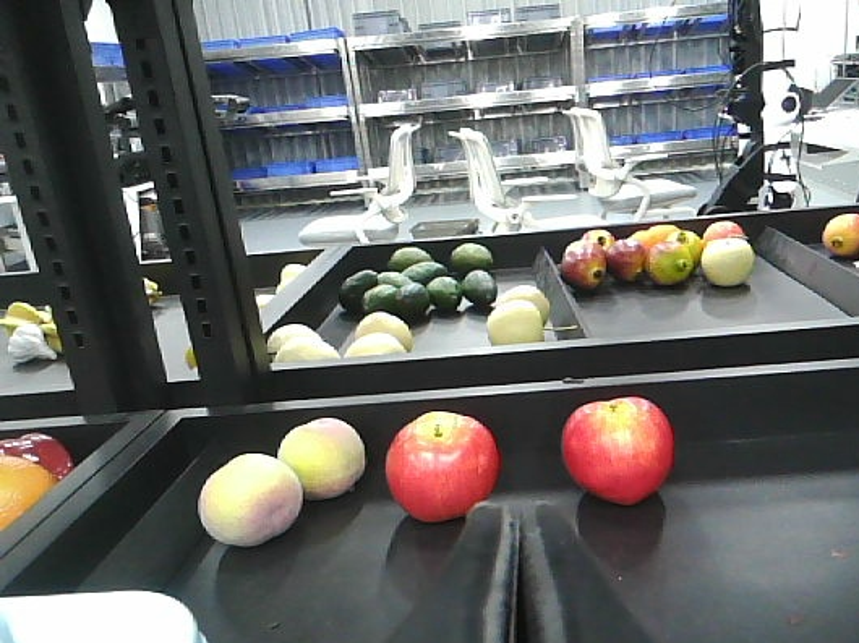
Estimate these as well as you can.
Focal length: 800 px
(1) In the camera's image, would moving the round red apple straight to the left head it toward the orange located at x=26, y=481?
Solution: yes
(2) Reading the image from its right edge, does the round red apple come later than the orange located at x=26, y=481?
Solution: no
